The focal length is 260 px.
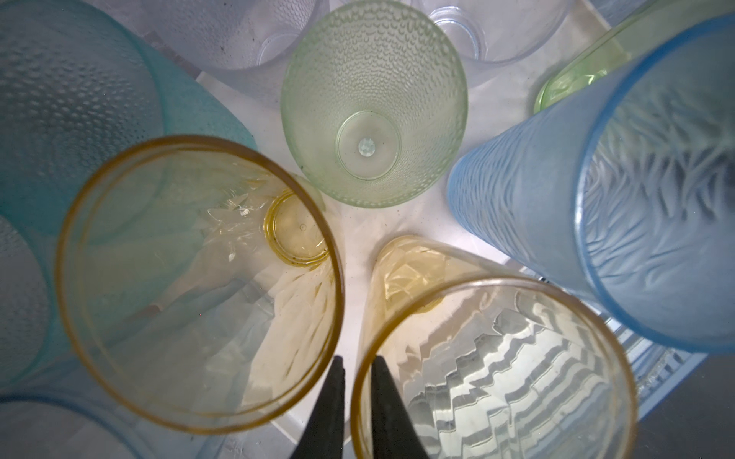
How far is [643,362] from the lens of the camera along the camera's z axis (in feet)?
0.73

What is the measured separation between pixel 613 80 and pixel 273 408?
12.7 centimetres

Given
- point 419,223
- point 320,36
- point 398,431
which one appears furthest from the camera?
point 419,223

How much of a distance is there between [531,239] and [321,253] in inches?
6.04

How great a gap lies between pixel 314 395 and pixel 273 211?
15.6 cm

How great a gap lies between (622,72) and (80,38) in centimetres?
16.7

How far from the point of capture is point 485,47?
0.628 ft

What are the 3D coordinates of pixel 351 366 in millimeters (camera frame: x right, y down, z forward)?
(-6, 115, 224)

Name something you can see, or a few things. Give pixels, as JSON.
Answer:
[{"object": "yellow tumbler", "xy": [493, 373]}]

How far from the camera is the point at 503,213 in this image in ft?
0.35

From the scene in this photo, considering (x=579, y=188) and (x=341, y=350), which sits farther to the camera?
(x=341, y=350)

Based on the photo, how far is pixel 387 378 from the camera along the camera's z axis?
80 millimetres

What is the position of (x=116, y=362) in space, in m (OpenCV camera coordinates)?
(-0.074, 0.040, 0.079)

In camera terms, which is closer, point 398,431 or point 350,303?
point 398,431

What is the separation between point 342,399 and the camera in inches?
2.91

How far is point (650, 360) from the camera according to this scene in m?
0.22

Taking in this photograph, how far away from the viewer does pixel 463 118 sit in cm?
10.6

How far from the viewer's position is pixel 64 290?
0.07 m
